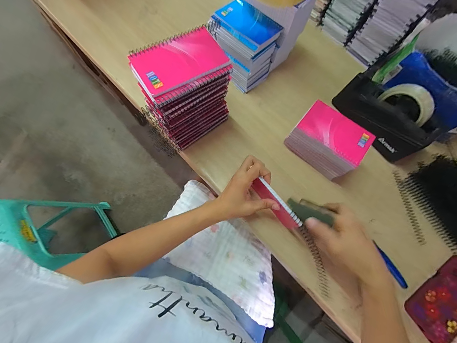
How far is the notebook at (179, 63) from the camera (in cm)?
30.5
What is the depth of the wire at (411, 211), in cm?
42.6
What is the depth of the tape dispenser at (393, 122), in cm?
43.4
